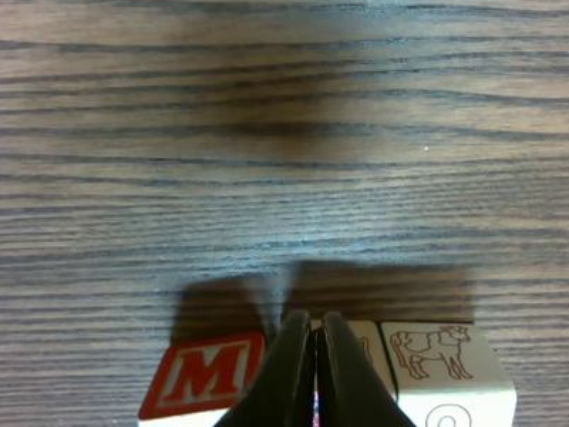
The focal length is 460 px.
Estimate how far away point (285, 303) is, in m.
0.139
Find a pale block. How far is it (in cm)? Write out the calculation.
Position in the image: (457, 392)
Opposite edges: (394, 374), (505, 374)
Size in pixels = 505 - 394 = 111 px
Physical size ≈ 2.9 cm
Distance = focal length · physical size / size in pixels = 460 · 2.9 / 111 = 12.0 cm
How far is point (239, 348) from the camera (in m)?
0.136
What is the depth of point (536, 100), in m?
0.125
